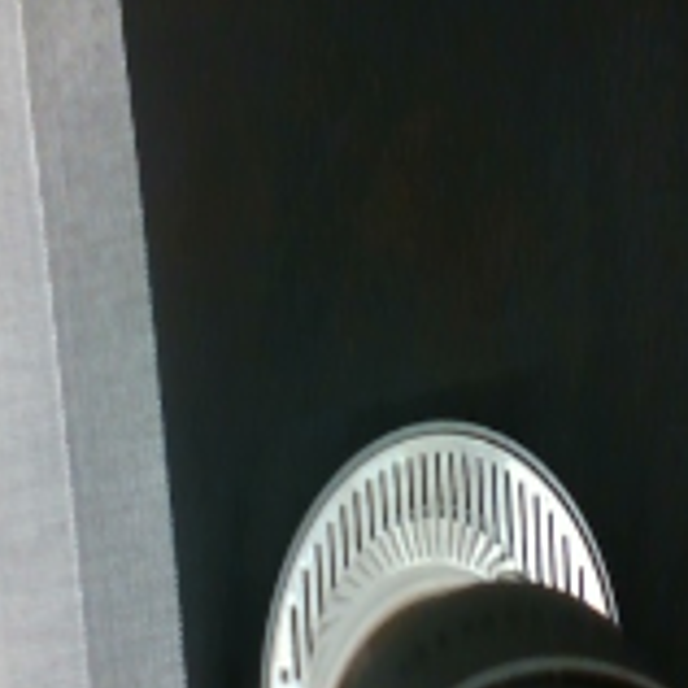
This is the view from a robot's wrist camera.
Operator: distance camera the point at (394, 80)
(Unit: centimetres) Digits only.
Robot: 46.2
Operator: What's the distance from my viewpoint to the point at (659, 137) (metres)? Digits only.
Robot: 0.461
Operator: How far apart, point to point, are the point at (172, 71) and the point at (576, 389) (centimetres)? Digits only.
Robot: 19.7
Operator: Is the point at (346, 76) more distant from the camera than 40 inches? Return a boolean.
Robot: false
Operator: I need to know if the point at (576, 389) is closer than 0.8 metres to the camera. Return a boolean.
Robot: true
